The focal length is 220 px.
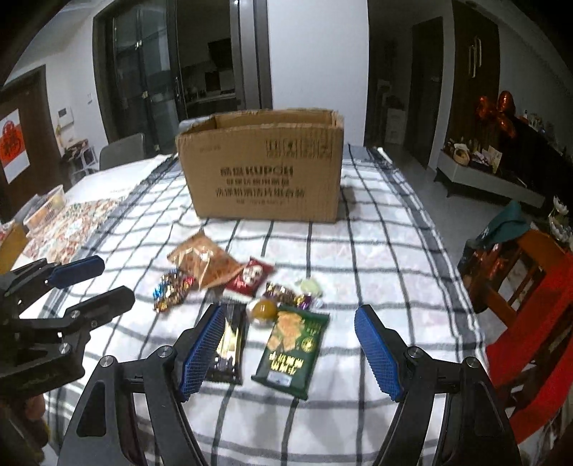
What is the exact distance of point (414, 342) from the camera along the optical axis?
191mm

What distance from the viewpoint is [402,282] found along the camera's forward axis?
0.821ft

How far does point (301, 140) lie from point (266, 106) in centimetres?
124.7

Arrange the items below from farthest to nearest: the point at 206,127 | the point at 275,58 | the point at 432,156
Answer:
the point at 432,156 > the point at 275,58 > the point at 206,127

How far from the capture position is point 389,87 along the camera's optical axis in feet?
8.16

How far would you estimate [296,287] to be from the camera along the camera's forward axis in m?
0.26

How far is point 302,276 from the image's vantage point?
26.7cm

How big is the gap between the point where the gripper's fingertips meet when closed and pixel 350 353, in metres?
0.11

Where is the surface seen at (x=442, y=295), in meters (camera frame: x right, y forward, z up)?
(0.194, 0.228, -0.061)

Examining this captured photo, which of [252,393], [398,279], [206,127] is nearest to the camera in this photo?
[252,393]

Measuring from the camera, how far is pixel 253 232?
33.2 cm

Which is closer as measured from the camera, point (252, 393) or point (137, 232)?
point (252, 393)

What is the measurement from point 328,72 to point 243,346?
1429mm

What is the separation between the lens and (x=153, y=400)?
0.05 meters

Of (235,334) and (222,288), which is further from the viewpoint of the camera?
(222,288)

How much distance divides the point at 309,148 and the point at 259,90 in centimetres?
130.0

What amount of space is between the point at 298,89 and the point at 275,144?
47.36 inches

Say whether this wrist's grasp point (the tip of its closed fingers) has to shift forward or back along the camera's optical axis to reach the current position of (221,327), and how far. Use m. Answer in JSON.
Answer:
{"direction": "back", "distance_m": 0.029}

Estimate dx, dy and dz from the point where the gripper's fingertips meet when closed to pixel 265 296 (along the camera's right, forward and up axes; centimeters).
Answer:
(-2.7, 10.8, -1.7)

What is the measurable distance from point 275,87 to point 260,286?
4.420ft

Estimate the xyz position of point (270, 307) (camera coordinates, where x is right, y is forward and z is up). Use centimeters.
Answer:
(-2.0, 22.2, -6.2)

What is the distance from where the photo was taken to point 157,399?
4.7 cm

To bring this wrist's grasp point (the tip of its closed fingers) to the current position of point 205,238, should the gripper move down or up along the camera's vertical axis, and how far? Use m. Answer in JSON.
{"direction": "up", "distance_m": 0.048}

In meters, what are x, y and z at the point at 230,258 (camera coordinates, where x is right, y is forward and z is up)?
(-0.072, 0.264, -0.015)

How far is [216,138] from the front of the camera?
25.3 centimetres

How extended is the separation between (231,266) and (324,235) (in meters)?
0.14

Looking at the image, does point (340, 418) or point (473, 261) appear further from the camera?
point (473, 261)
